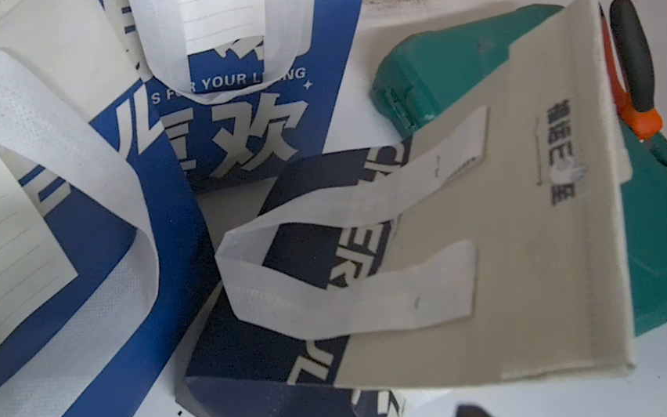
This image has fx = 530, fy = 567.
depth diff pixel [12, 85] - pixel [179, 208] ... -10.7 cm
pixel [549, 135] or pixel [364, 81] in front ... pixel [549, 135]
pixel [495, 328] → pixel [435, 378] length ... 2.2 cm
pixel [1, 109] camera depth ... 13.6 cm
